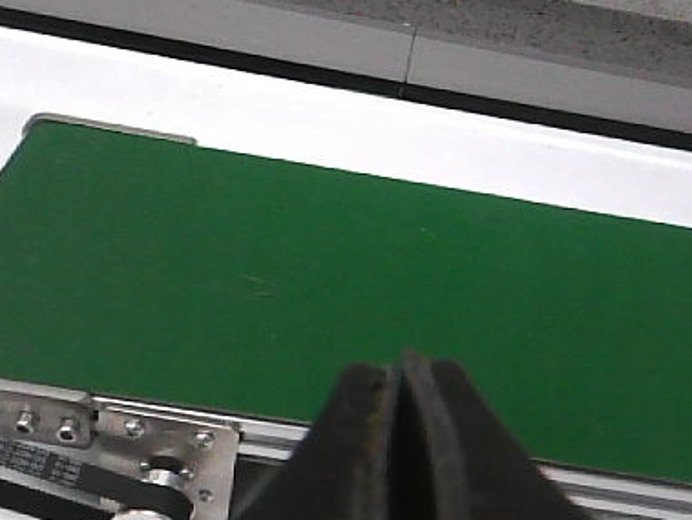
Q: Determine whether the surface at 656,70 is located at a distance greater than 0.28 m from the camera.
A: Yes
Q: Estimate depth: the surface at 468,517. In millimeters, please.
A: Around 75 mm
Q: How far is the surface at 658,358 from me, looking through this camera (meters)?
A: Around 0.368 m
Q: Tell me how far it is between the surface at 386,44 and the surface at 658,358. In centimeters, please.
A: Around 30.7 cm
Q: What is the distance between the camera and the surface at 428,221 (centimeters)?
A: Around 41.3 cm
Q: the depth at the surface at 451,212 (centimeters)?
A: Around 42.0 cm
